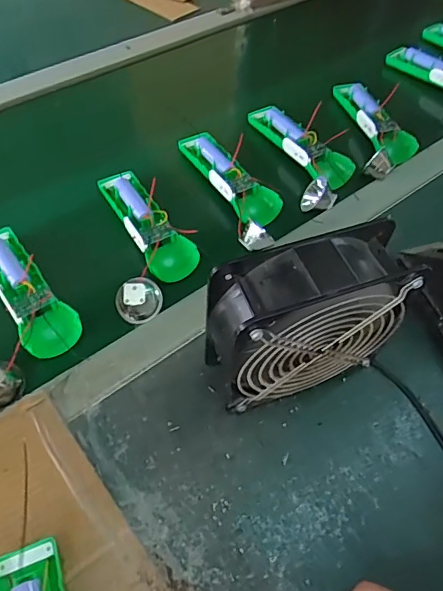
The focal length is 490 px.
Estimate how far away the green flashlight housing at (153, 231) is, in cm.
52.7
